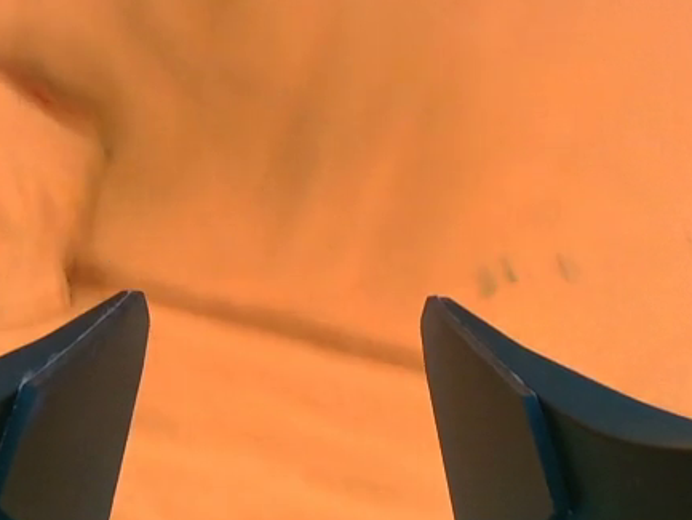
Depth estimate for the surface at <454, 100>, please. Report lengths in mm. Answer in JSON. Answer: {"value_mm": 211}
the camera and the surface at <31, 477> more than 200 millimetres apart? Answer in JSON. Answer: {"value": false}
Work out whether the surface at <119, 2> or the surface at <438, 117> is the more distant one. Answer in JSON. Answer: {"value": "surface at <438, 117>"}
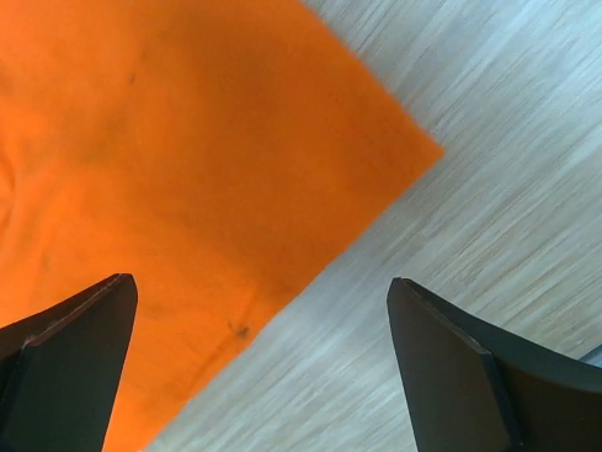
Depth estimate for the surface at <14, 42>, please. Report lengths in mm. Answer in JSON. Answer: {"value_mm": 166}
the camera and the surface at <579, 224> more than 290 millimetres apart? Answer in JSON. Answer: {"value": false}
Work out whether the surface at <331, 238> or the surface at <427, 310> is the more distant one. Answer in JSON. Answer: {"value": "surface at <331, 238>"}
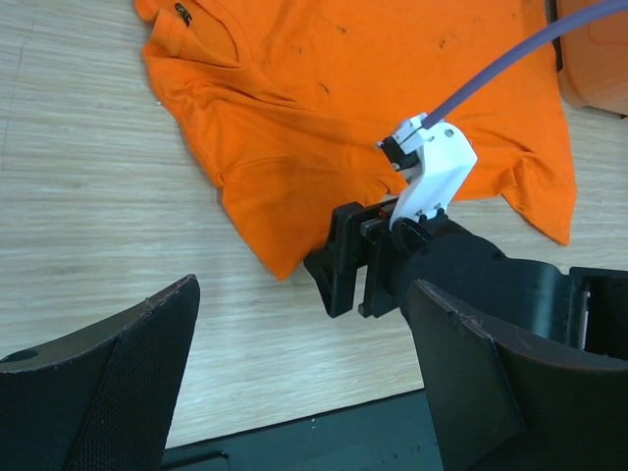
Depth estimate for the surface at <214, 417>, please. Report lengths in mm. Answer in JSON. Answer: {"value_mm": 336}
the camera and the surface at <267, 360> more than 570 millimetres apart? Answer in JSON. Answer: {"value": false}
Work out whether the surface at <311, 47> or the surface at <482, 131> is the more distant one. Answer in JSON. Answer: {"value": "surface at <482, 131>"}
